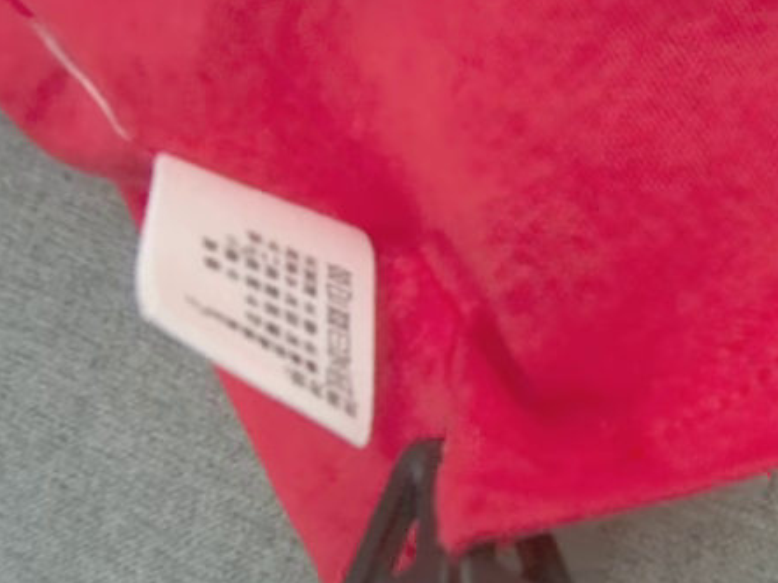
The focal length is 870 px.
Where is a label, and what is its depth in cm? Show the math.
Pixel: (259, 295)
Edges: (138, 251), (375, 344)
Size in pixels = √((375 − 138)² + (344 − 251)²) = 255 px
Physical size ≈ 2.6 cm
Depth = focal length × physical size / size in pixels = 870 × 2.6 / 255 = 8.9 cm
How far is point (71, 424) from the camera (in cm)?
12.3
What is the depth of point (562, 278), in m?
0.094
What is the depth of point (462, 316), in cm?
10.0
